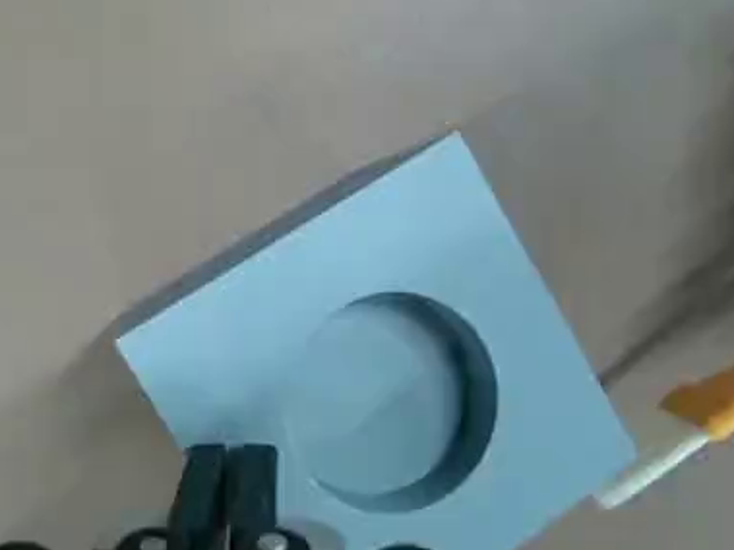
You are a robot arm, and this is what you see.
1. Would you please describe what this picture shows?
A light blue block with a hollow in its face sits on a plain greyish surface, with dark gripper fingers at the bottom and an orange and white object at the right.
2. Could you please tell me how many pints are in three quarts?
There are six pints in three quarts.
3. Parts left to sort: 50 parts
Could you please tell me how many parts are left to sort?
50 parts.
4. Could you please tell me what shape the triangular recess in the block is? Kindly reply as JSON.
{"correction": "The recess is not triangular", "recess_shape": "round"}
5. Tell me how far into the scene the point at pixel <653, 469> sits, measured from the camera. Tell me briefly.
24.4 cm or so.
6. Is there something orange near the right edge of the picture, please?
Yes, there is something orange near the right edge.
